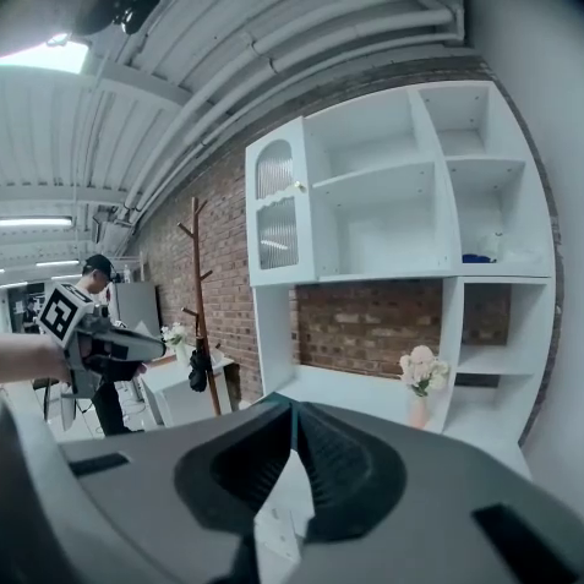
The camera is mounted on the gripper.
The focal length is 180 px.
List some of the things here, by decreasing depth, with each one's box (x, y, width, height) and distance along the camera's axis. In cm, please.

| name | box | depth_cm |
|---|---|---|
| white refrigerator | [108, 282, 54, 56] | 190.3 |
| white flower bouquet | [160, 322, 27, 26] | 112.3 |
| white desk | [138, 358, 96, 71] | 93.8 |
| black bag | [189, 340, 23, 52] | 82.4 |
| wooden coat rack | [178, 197, 42, 219] | 78.1 |
| white desk | [277, 365, 254, 114] | 68.8 |
| pink flower vase | [408, 392, 22, 38] | 50.2 |
| white flower bouquet | [399, 345, 50, 52] | 42.8 |

